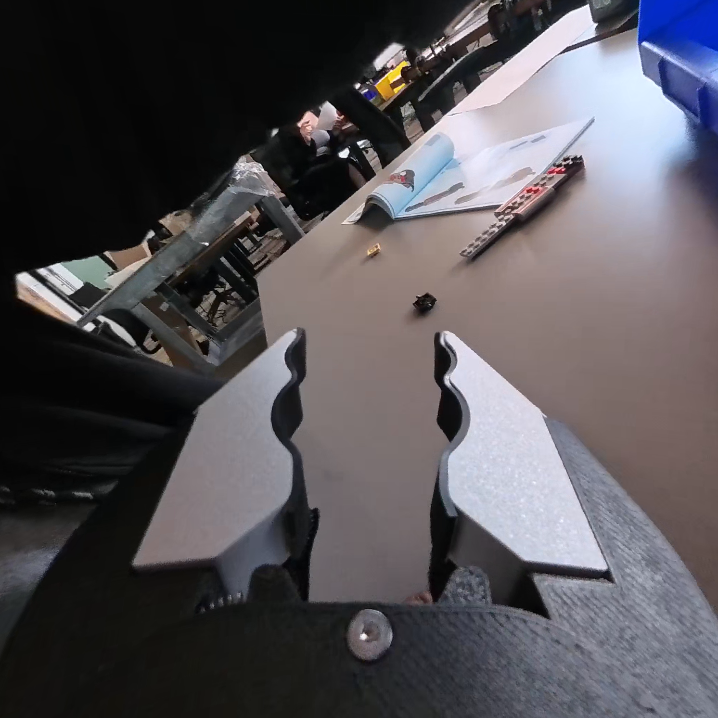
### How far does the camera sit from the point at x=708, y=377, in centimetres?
Looks like 14.9 centimetres.

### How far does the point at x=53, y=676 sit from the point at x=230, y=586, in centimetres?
Roughly 2.3 centimetres in a straight line.

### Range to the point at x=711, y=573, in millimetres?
It's roughly 110 millimetres from the lens.

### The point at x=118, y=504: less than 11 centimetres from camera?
Yes

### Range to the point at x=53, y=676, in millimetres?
I'd say 49 millimetres.

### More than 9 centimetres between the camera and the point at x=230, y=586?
No

